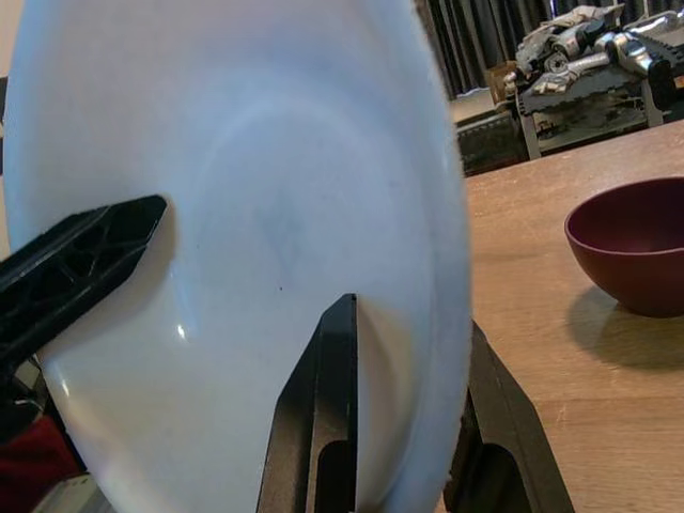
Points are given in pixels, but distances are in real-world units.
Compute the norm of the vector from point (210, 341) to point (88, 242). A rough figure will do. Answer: 5 centimeters.
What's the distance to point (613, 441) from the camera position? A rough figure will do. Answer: 23 centimeters.
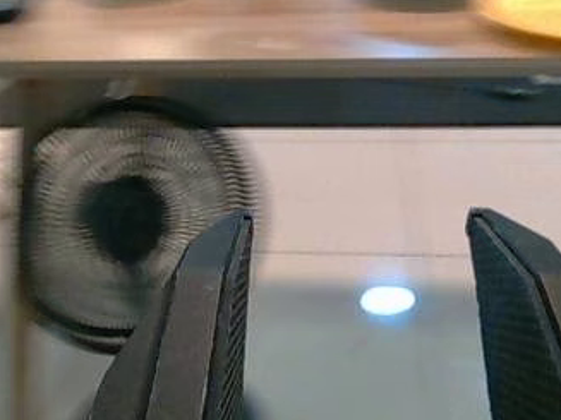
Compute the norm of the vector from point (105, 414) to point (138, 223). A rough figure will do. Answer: 79 centimeters.
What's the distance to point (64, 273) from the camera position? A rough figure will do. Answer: 86 centimeters.
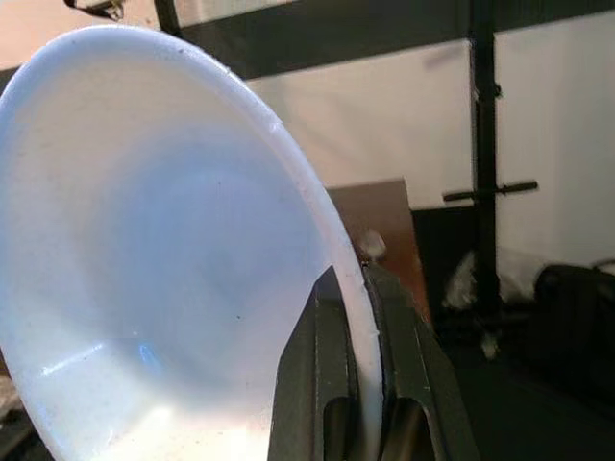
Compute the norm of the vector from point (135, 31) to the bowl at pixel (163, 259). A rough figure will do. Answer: 9 centimeters.
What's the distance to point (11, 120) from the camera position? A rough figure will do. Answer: 10 centimeters.
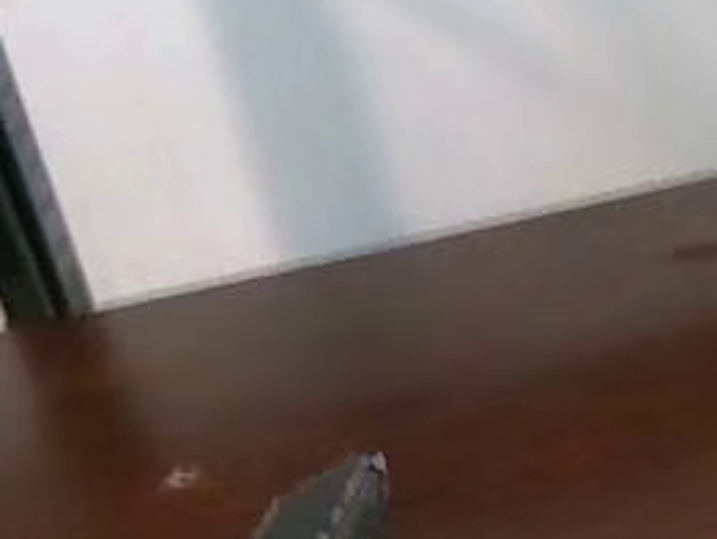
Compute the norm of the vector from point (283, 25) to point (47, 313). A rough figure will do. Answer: 29 centimeters.
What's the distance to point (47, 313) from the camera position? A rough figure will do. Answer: 83 centimeters.
